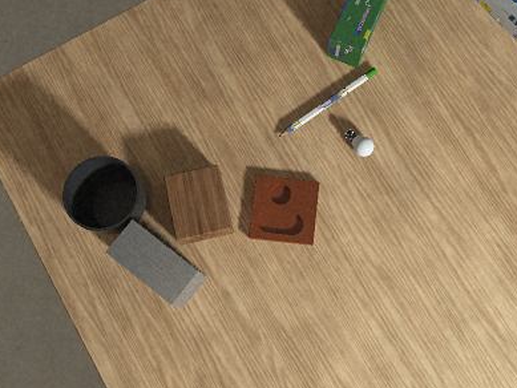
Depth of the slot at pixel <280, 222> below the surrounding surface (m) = 0.006
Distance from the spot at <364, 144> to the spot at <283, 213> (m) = 0.125
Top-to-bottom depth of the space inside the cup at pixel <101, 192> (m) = 0.069
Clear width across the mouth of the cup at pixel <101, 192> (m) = 0.076
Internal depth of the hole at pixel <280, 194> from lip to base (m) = 0.006
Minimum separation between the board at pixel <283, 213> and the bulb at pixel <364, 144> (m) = 0.056
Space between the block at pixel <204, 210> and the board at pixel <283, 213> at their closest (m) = 0.018
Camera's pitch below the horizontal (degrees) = 78
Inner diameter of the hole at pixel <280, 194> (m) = 0.024
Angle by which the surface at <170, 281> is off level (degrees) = 0
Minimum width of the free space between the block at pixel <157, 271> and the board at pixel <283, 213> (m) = 0.065
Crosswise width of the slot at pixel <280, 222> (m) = 0.026
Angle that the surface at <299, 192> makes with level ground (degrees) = 0
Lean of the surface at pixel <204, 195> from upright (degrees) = 90
